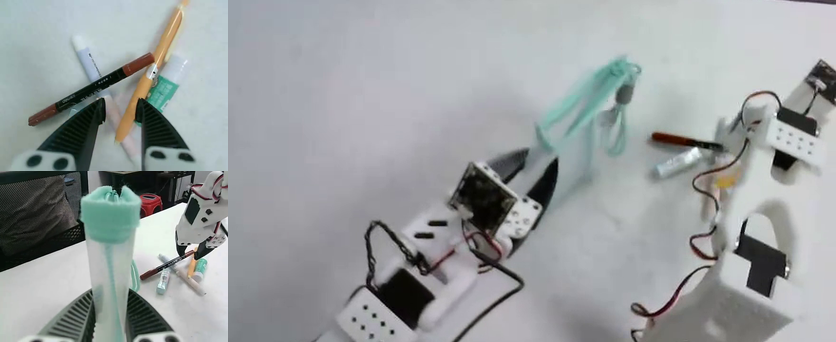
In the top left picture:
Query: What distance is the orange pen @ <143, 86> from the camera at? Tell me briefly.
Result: Around 0.139 m.
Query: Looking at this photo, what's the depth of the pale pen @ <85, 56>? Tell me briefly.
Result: That's 0.146 m.
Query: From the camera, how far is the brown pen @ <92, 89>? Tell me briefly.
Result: Its depth is about 0.133 m.
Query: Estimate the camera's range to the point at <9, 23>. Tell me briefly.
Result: 0.158 m.
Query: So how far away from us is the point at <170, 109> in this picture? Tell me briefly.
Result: Roughly 0.150 m from the viewpoint.
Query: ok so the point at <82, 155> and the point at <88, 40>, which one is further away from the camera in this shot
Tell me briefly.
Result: The farther one is the point at <88, 40>.
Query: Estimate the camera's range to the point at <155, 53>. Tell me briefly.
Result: That's 0.139 m.
